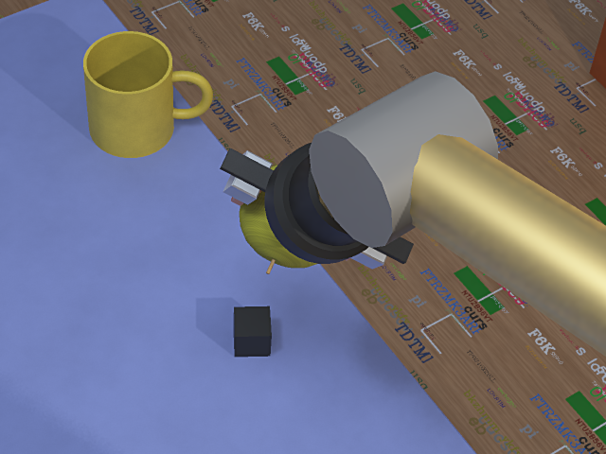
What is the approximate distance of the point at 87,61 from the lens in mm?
1303

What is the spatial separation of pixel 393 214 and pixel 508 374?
135.2 centimetres

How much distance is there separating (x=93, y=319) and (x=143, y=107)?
0.201 m

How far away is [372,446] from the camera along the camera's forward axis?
3.811ft

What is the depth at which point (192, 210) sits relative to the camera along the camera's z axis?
4.283 feet

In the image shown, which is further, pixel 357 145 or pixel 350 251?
pixel 350 251

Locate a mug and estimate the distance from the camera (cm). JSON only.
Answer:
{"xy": [140, 111], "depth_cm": 129.4}

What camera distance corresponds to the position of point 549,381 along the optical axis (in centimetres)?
204.4

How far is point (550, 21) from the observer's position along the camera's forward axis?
98.99 inches

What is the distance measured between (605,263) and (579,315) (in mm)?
27

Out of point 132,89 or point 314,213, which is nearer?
point 314,213

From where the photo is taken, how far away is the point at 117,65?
53.18 inches

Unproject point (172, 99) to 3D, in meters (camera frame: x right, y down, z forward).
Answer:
(-0.120, -0.118, 1.332)

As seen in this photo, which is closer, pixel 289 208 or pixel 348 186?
pixel 348 186

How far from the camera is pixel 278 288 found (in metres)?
1.256

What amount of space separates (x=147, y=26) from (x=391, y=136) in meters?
1.766

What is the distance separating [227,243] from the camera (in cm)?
128.4

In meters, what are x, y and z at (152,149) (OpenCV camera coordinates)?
(-0.140, -0.072, 1.342)
